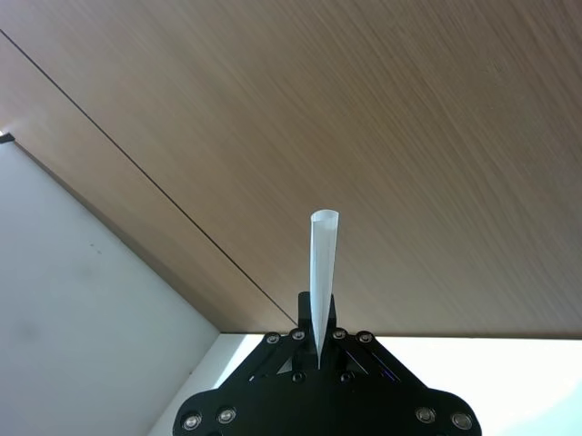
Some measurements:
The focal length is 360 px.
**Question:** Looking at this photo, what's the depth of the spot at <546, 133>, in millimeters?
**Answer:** 235

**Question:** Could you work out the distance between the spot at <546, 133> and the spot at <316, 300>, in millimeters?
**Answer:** 205

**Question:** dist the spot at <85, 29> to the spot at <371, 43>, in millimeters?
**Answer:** 336

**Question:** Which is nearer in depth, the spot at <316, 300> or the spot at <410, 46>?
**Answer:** spot at <316, 300>

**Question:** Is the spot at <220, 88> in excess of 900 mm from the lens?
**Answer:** no

